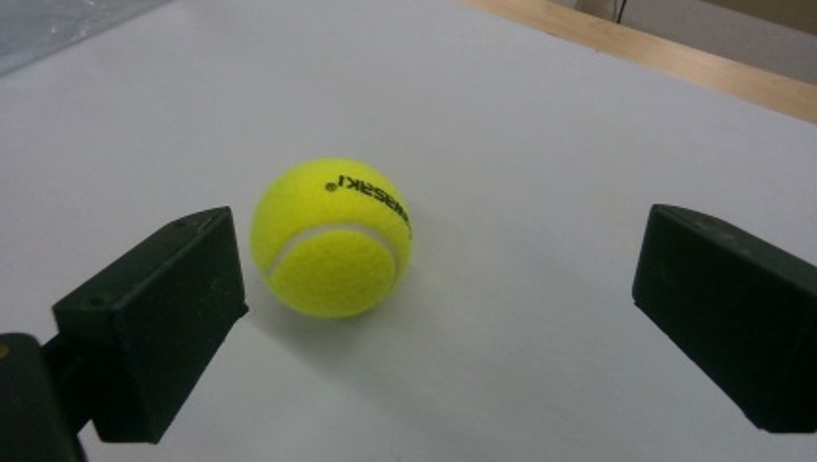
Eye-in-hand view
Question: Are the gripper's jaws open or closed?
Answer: open

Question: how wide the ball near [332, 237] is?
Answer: That'd be about 2.4 inches.

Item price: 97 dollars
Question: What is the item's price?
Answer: The item's price is 97 dollars.

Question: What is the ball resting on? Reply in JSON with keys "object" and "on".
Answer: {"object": "ball", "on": "white surface"}

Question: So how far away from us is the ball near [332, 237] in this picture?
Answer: 5.8 inches, roughly.

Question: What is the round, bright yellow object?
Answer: a tennis ball

